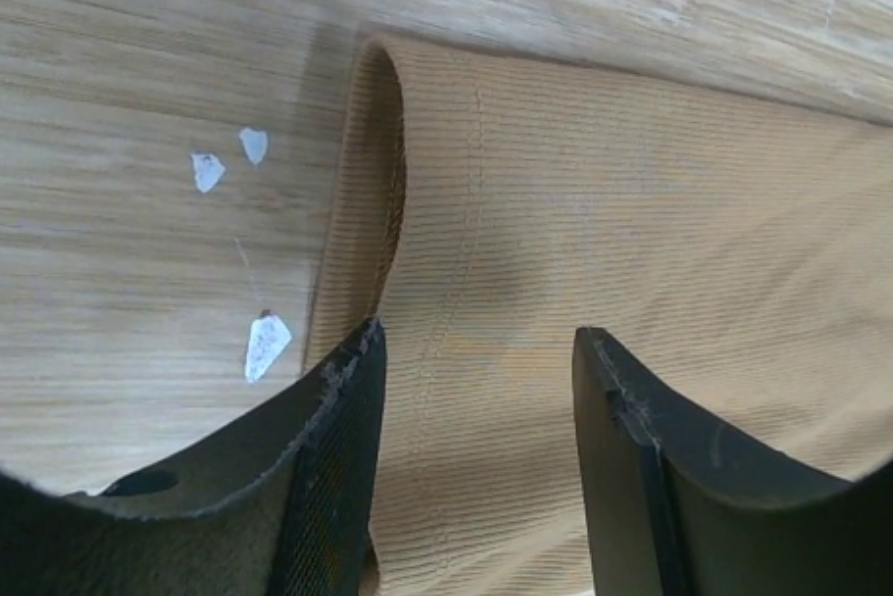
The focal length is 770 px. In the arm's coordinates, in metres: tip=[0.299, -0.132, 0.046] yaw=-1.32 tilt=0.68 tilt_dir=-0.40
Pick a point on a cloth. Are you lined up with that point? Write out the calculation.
Cloth: pixel (862, 289)
Spot straight below the gripper: (435, 291)
Error right in the image ≈ 0.145 m
Error up in the image ≈ -0.028 m
Image right, in the arm's axes = (cos(yaw), sin(yaw)) = (cos(-1.32), sin(-1.32)) = (0.248, -0.969)
Image up, in the arm's axes = (-sin(yaw), cos(yaw)) = (0.969, 0.248)
Move = error right × image right + error up × image up = 0.145 × (0.248, -0.969) + (-0.028) × (0.969, 0.248) = (0.009, -0.147) m
Goal = tip + move = (0.299, -0.132) + (0.009, -0.147) = (0.308, -0.279) m
Length of the move = √(0.009² + (-0.147)²) = 0.147 m
Lined up (within 0.02 m)? 0.147 ≥ 0.02, so no
